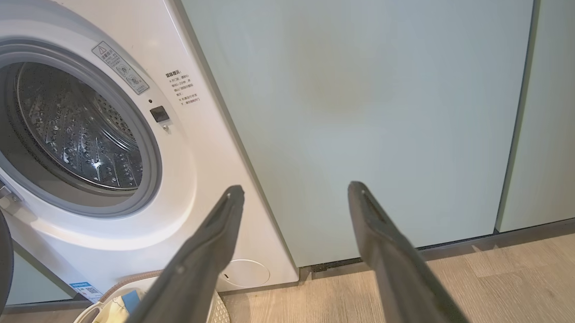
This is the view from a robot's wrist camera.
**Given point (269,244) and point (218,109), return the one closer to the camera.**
point (218,109)

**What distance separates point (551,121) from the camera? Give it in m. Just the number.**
0.364

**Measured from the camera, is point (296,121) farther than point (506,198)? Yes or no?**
No.

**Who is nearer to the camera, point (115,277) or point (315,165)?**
point (315,165)

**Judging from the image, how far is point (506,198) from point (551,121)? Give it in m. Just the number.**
0.158

